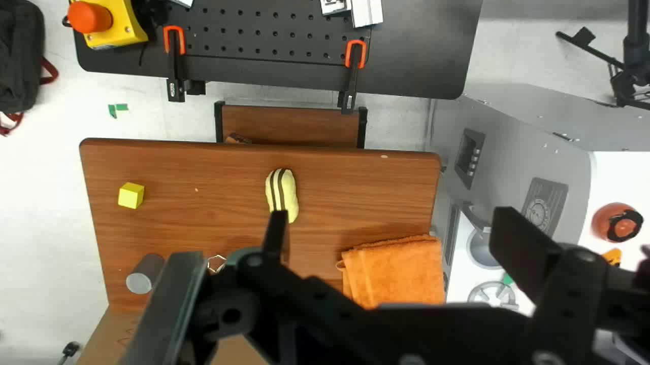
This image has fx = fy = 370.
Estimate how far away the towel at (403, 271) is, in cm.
67.3
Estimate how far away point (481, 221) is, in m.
0.821
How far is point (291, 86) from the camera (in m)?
0.590
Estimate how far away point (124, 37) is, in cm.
51.4
